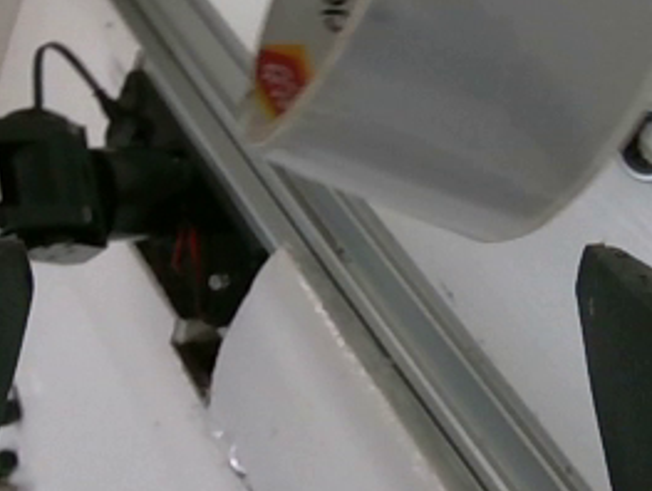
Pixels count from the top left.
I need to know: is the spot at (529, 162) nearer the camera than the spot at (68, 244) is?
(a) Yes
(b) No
a
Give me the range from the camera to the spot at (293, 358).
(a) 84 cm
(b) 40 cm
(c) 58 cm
c
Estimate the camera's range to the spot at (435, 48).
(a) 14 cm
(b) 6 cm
a
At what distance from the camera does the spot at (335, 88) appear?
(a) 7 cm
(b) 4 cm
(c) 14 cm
c
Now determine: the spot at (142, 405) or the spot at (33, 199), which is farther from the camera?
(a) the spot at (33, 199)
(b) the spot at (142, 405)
b
